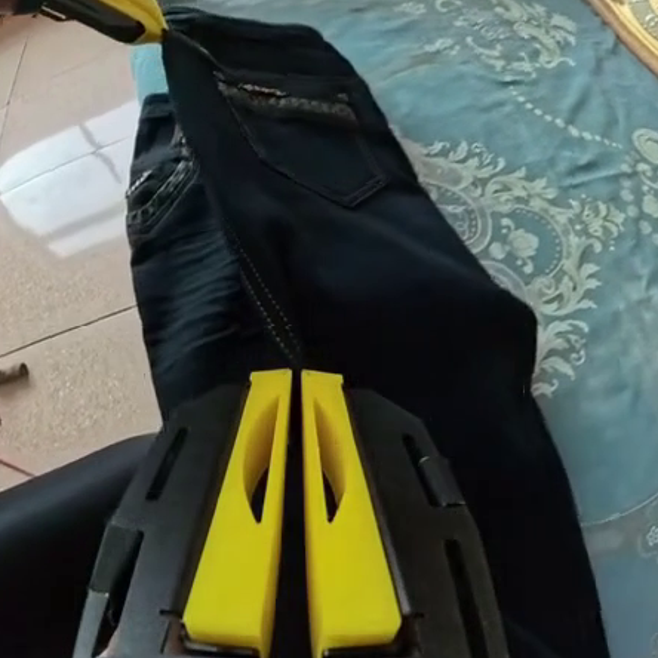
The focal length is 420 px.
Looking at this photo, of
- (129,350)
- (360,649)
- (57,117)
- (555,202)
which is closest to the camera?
(360,649)

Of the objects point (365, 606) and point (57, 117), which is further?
point (57, 117)

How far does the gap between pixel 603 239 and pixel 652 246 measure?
3.00 inches

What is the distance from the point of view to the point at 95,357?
0.905 meters

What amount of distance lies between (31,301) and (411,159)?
103.1 centimetres

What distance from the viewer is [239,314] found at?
341 mm

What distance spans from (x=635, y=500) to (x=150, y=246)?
0.529 metres

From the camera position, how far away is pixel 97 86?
1297mm

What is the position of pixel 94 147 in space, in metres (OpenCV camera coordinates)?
(-0.746, -0.616, 1.173)

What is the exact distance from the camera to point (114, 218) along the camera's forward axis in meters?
1.051

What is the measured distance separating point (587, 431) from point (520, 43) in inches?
22.04

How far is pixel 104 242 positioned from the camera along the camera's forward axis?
1025 millimetres

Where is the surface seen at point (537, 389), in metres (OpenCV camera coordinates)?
(0.193, 0.051, 0.358)

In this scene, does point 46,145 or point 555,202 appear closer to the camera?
point 555,202

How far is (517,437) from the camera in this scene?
308mm

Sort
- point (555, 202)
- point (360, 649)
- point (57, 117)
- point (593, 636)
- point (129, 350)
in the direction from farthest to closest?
point (57, 117)
point (129, 350)
point (555, 202)
point (593, 636)
point (360, 649)

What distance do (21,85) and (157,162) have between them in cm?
172.2

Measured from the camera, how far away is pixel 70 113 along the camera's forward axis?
49.03 inches

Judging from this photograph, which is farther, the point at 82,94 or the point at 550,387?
the point at 82,94

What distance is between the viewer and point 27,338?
35.98 inches

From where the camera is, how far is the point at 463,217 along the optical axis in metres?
0.414

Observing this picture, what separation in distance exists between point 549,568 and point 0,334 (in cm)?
126.0

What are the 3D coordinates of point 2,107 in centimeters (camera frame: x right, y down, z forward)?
(-132.4, -98.7, 129.1)
